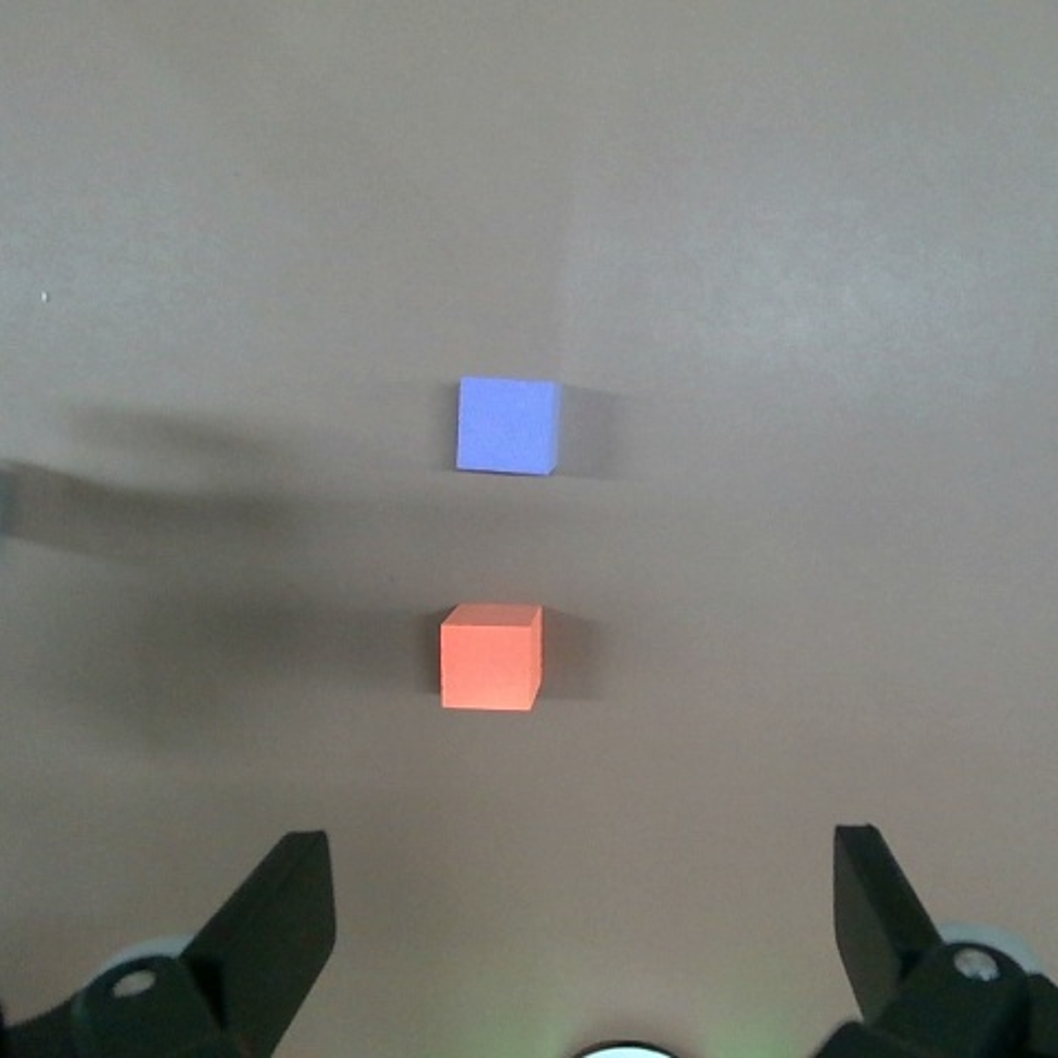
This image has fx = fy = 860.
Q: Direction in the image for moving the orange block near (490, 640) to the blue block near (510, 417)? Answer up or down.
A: Up.
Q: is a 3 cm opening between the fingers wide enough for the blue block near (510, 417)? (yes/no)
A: No.
